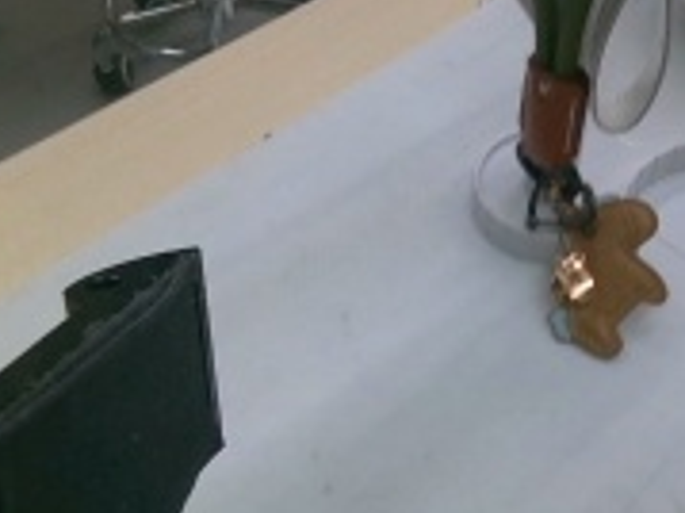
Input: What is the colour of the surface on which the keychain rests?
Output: White or light grey
Input: Hey, which is nearer the camera, the spot at (510, 51) or the gingerbread charm seen at (610, 277)?
Output: gingerbread charm seen at (610, 277)
Input: Between the gingerbread charm seen at (610, 277) and the spot at (510, 51), what's the distance? In inches, please.
Output: 5.6
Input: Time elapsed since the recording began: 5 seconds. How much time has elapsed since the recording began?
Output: The elapsed time since the recording began is 5 seconds.
Input: Along the viewing direction, how far away is the spot at (464, 403)? In inches, please.
Output: 10.7
Input: I want to know how far the spot at (331, 266) is from the camera. In inches, please.
Output: 12.3
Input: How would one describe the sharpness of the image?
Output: Soft and somewhat blurry
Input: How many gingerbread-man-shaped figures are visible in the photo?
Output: One
